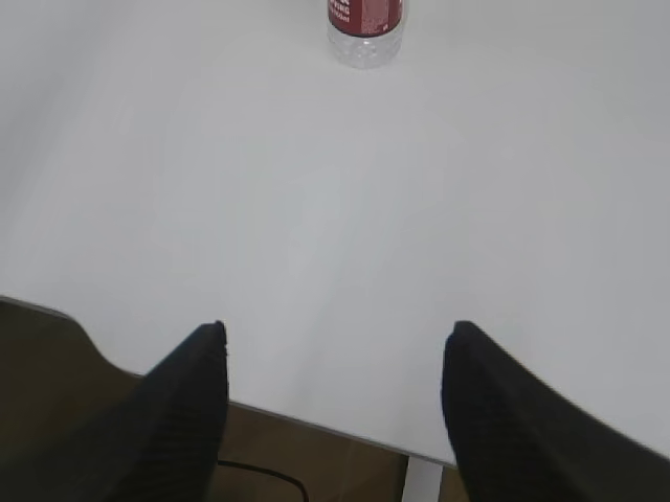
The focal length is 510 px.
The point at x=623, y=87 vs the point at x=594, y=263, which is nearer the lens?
The point at x=594, y=263.
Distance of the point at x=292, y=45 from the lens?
18.4 inches.
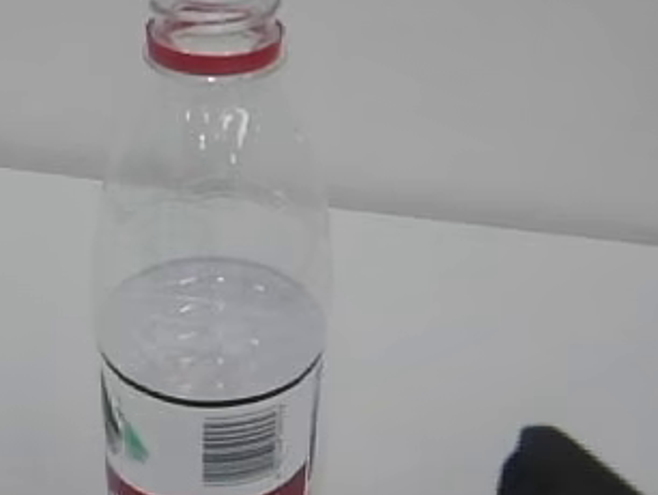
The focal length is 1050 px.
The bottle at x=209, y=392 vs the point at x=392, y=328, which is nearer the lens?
The bottle at x=209, y=392.
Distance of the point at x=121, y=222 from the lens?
10.0 inches.
